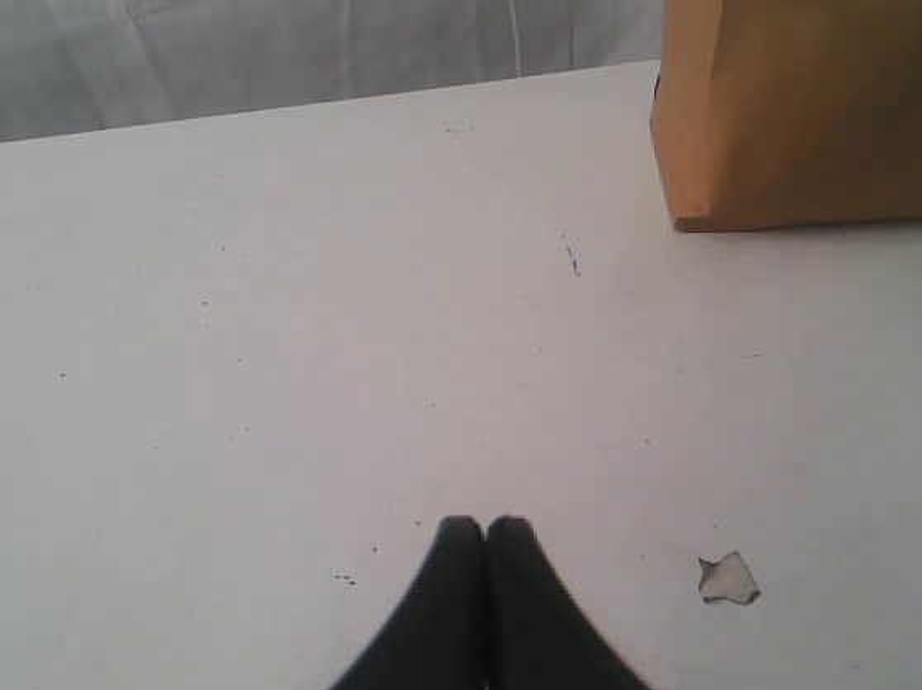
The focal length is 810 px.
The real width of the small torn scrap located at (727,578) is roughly 2 centimeters.
